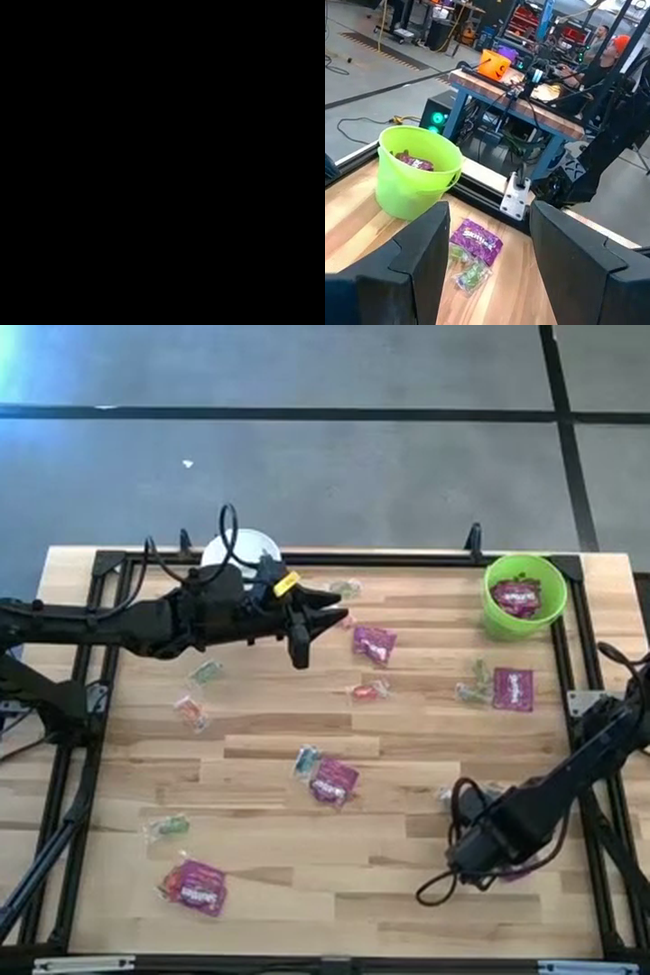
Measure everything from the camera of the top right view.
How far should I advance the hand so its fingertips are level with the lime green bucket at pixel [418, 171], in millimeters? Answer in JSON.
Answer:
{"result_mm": 306}
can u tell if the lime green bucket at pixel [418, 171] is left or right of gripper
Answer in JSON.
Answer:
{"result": "left"}
